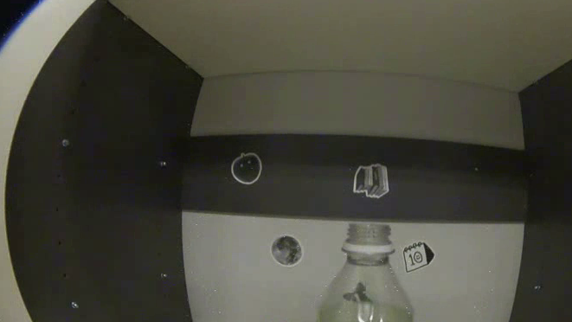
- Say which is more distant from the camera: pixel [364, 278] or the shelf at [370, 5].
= shelf at [370, 5]
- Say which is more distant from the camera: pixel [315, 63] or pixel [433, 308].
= pixel [315, 63]
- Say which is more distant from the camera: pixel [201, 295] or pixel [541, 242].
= pixel [201, 295]
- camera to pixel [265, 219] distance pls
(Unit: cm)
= 31.7
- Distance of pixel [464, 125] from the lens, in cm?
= 28.6
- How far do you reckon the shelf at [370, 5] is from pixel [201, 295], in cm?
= 42.1
